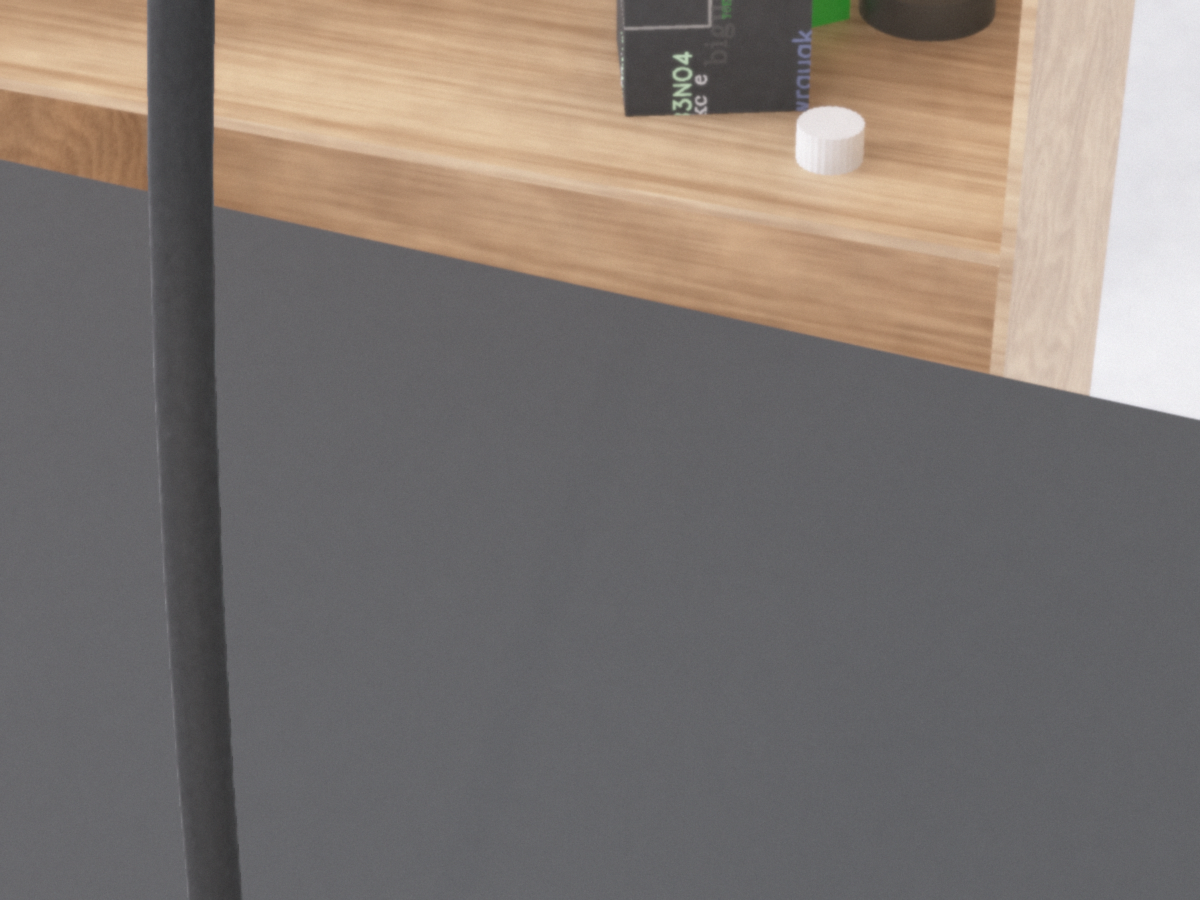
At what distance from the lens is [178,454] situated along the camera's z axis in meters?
0.391

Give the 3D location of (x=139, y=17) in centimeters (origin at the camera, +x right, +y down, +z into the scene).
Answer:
(-22.2, -20.9, 134.1)

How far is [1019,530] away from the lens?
77.1 cm

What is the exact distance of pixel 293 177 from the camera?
160.9 cm

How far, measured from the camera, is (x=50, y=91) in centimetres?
128.8

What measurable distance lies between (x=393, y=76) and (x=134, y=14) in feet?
0.474

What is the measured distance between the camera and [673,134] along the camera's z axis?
4.083 ft

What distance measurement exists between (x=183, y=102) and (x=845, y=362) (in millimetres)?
496

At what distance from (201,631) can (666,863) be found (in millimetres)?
278

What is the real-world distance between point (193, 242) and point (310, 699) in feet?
1.173

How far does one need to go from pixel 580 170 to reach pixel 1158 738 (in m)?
0.574

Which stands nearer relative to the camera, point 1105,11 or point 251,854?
point 251,854

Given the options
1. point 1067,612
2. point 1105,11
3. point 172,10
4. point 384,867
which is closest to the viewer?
point 172,10

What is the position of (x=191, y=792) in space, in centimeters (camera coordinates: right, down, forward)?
(-6.3, 5.3, 42.8)

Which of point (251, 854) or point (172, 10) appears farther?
point (251, 854)

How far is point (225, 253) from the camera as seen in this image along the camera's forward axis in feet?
2.927

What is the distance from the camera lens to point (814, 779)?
0.691 metres

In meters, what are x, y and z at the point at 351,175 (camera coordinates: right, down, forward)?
(-0.143, -0.158, 1.593)

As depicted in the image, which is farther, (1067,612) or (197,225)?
(1067,612)

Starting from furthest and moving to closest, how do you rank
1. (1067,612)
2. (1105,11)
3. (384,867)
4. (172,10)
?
(1105,11)
(1067,612)
(384,867)
(172,10)

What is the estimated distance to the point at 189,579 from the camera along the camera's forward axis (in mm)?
404

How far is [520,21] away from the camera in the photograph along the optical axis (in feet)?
4.376

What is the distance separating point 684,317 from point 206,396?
0.480 meters
